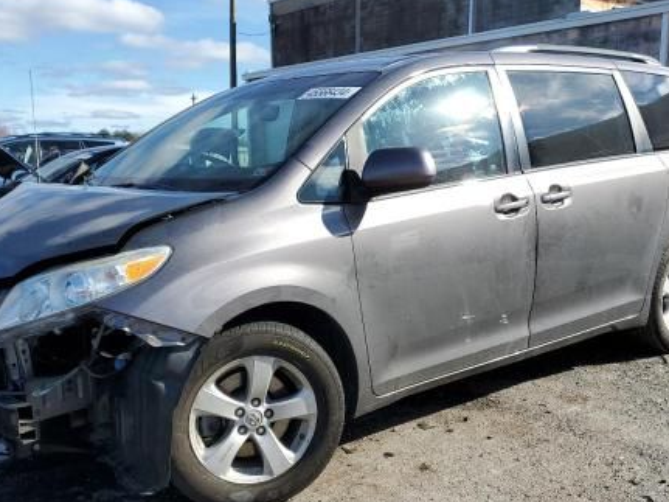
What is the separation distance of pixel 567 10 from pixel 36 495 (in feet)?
74.2

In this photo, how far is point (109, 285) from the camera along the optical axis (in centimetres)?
298

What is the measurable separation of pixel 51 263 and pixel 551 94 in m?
2.83

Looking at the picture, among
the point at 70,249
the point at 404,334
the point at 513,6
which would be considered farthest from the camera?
the point at 513,6

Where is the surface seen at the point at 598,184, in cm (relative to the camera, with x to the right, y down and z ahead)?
(148, -37, 446)

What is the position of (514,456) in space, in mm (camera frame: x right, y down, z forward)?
(868, 987, 3778)

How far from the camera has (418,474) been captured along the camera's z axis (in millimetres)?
3597

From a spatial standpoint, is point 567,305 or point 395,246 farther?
point 567,305

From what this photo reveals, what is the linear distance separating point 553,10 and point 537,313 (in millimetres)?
21309

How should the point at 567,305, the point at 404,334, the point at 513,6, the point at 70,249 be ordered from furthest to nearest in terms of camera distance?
1. the point at 513,6
2. the point at 567,305
3. the point at 404,334
4. the point at 70,249

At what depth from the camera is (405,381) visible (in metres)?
3.68

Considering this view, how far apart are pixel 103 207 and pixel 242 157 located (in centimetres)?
71

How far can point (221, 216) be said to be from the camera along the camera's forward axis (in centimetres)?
320

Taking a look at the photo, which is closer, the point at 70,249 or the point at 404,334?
the point at 70,249

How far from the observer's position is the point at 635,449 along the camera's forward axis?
3.81 meters

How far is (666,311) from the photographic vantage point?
5.14 metres

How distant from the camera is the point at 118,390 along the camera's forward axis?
298cm

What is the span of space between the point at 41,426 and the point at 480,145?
2.44m

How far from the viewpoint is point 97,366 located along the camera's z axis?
3.01 meters

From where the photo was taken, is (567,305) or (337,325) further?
(567,305)

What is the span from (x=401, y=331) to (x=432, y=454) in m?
0.68

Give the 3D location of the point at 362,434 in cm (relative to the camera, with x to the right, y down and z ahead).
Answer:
(15, 96, 411)

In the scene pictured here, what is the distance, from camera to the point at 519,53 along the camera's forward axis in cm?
444
